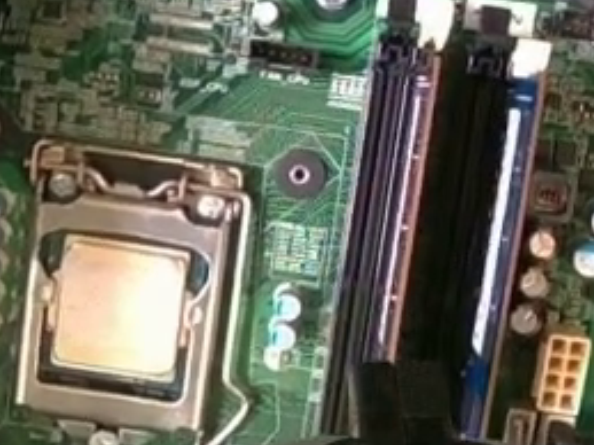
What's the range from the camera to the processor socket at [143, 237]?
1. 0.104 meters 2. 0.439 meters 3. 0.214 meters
3
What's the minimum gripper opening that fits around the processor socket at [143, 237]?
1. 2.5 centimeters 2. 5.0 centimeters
2
